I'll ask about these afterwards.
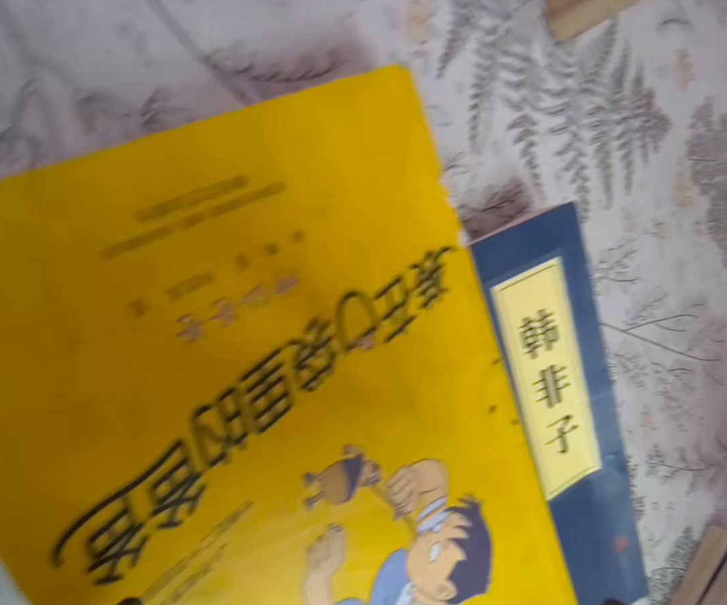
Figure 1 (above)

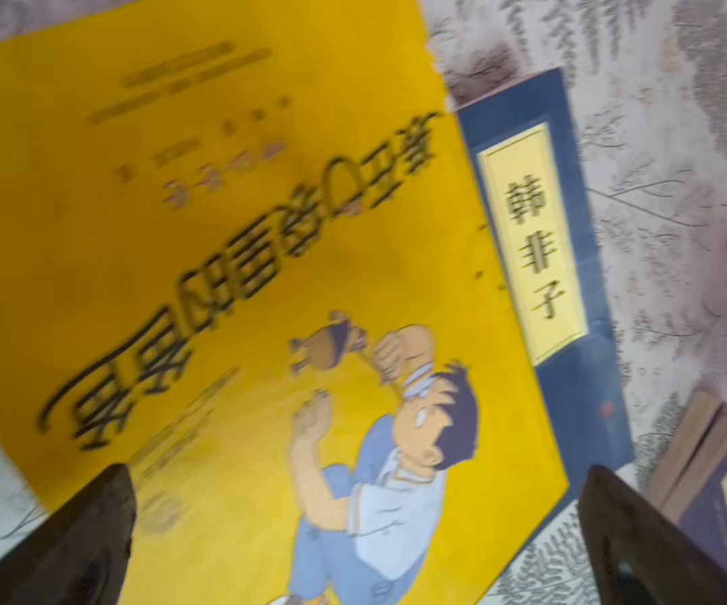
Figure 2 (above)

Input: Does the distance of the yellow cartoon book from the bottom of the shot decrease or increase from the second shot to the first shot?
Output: decrease
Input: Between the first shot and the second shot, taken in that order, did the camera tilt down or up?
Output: down
